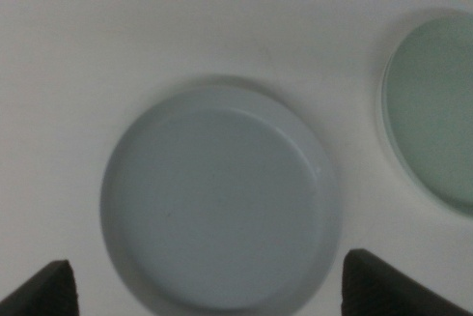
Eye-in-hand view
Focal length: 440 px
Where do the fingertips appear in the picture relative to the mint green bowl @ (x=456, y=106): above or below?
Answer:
below
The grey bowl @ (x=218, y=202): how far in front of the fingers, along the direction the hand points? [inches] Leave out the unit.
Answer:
7.9
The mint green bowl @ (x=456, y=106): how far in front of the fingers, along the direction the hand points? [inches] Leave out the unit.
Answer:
11.0
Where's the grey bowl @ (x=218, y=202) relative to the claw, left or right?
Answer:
right
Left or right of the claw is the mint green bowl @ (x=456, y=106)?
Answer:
right
